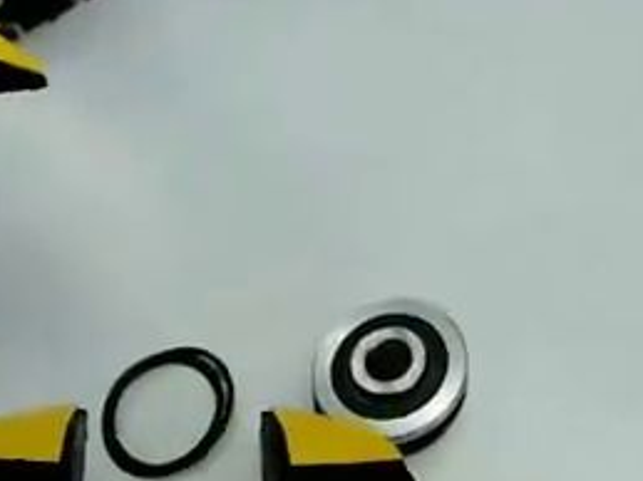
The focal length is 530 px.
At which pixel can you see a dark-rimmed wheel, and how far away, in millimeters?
[391, 365], 136 millimeters

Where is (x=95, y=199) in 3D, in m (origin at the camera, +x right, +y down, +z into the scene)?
(-0.114, -0.019, 0.249)

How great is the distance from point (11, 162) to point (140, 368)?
21.5 centimetres

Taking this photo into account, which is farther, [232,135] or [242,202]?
[232,135]

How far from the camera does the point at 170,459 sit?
5.91 inches

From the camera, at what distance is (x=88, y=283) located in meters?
0.21

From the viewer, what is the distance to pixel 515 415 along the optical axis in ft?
0.45

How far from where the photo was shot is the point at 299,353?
6.61 inches

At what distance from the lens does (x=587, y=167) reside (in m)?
0.19

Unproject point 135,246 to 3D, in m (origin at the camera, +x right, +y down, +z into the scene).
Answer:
(-0.080, 0.004, 0.218)

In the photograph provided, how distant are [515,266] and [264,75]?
0.18 metres

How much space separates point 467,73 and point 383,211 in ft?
0.31

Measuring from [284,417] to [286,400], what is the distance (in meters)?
0.06

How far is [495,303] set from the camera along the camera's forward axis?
163mm

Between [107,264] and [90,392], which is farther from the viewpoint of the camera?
[107,264]

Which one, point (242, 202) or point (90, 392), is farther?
point (242, 202)

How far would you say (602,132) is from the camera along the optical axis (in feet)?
0.64

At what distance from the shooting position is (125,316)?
0.19 meters
